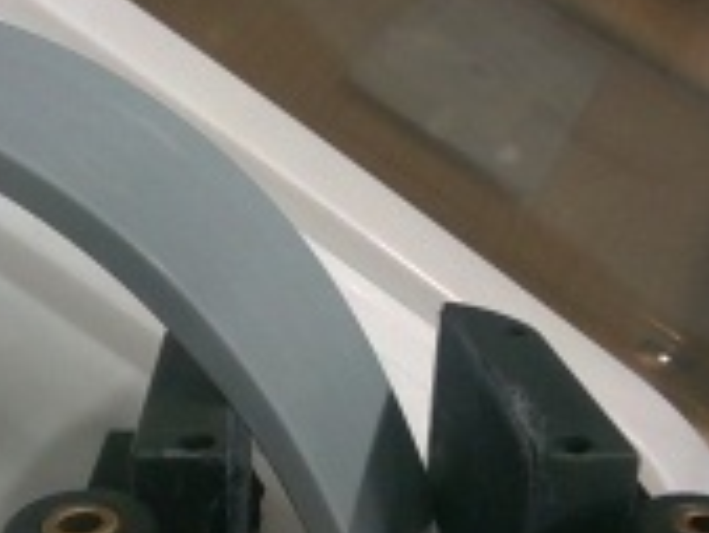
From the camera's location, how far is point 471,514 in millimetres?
89

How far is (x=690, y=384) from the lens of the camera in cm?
20.5

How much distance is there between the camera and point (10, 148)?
0.247 ft

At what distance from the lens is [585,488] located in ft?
0.249

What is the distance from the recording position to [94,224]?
7.6cm

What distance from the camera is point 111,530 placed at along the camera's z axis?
0.216 ft
